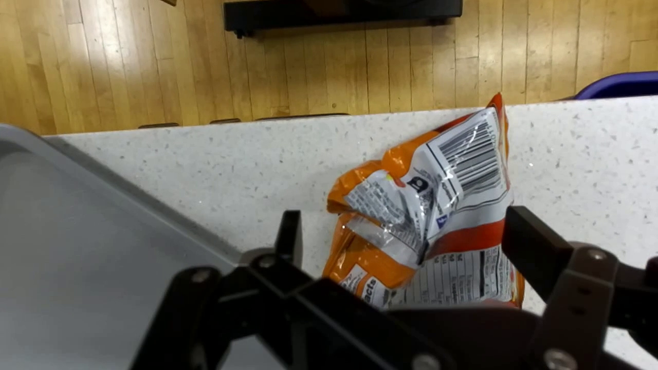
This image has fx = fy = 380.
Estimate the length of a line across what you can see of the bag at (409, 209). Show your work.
Real span ≈ 8.8 cm
Edge pixels: (339, 217), (508, 200)
Span in pixels = √((508 − 339)² + (217 − 200)²) = 170 px
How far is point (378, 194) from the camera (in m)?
0.179
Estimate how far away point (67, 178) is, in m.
0.257
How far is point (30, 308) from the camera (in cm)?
28.6
